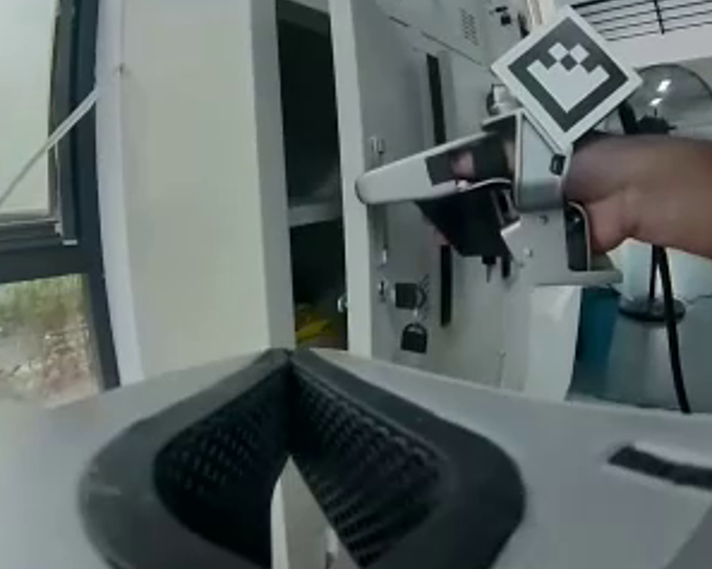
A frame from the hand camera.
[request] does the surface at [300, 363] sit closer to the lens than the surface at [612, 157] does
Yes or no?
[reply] Yes
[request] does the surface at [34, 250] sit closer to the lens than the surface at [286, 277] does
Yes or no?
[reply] No
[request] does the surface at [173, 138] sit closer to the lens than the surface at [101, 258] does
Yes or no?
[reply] Yes
